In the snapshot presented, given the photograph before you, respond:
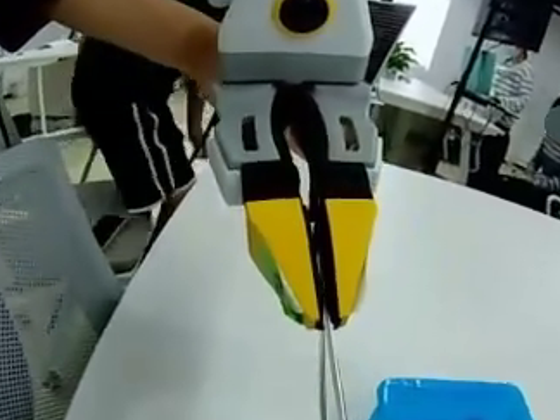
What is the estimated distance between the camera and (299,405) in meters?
0.24

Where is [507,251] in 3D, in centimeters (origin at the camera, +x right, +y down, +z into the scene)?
(37.6, 5.7, 52.2)

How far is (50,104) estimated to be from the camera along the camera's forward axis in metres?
2.82

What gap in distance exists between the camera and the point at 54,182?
0.844 ft

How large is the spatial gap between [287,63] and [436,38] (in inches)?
175.18

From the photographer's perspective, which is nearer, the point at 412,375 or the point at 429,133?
the point at 412,375

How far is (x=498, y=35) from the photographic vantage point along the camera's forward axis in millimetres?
1521

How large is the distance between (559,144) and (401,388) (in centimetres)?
217.6

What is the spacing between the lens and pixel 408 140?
2727 mm

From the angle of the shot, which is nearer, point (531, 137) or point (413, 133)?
point (413, 133)

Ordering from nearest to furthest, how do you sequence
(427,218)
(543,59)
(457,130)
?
(427,218) → (457,130) → (543,59)

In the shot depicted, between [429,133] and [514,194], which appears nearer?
[514,194]

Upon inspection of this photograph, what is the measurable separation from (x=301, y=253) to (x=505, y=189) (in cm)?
224.7

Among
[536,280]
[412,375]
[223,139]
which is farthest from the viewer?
[536,280]

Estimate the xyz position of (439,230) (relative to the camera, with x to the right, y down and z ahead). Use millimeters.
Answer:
(248, 27, 532)

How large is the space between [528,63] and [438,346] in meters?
2.53

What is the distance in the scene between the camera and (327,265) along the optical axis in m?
0.13

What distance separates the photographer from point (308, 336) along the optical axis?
302 mm

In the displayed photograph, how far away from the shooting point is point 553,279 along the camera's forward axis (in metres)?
0.47

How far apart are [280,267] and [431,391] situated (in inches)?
6.68

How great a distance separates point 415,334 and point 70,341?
0.33 metres

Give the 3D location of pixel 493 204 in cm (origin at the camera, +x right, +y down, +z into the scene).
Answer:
(46.0, -2.7, 70.1)

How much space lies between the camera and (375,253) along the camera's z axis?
0.44 meters
